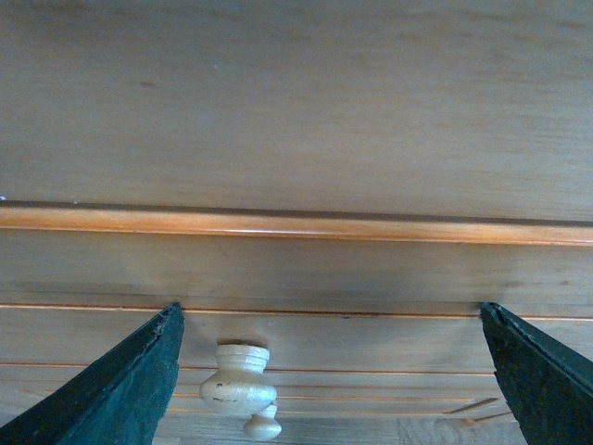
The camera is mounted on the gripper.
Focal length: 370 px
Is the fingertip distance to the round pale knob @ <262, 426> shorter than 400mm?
yes
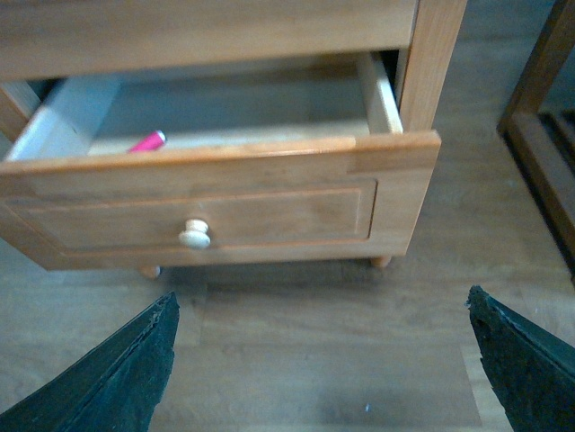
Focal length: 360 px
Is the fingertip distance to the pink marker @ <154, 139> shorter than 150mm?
no
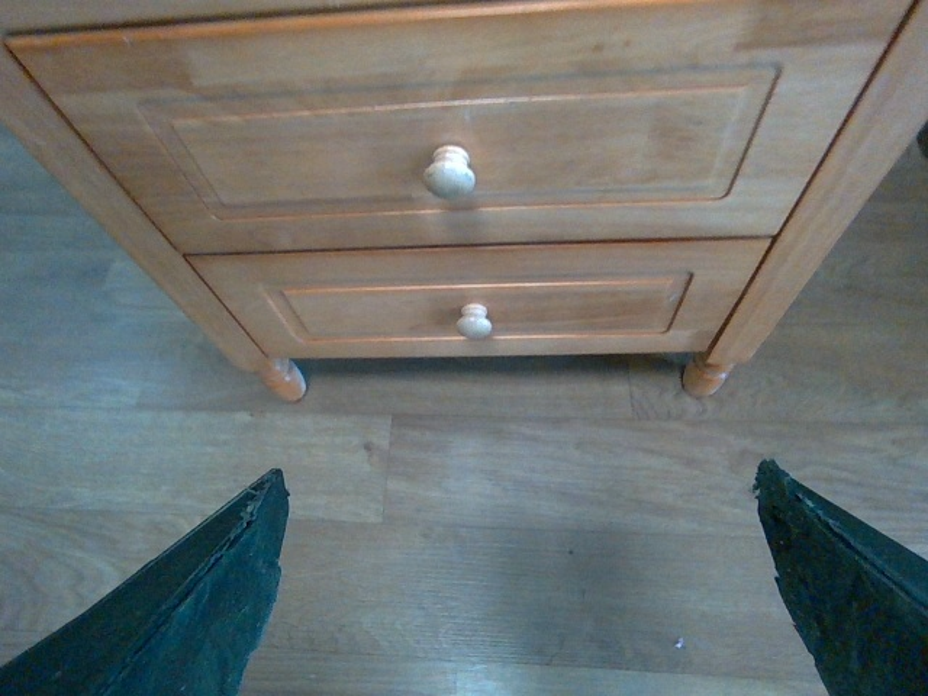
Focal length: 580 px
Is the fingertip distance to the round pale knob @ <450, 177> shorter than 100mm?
no
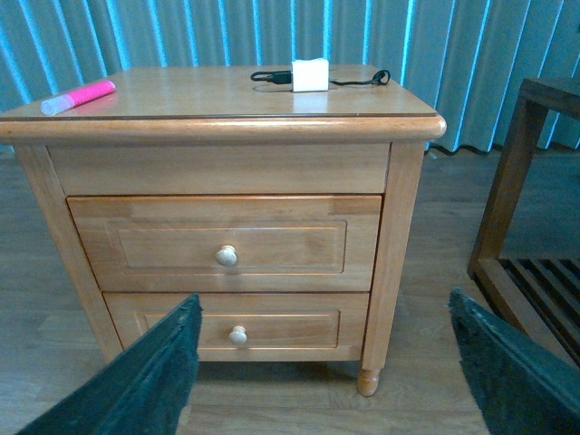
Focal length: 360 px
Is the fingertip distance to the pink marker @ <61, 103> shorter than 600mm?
yes
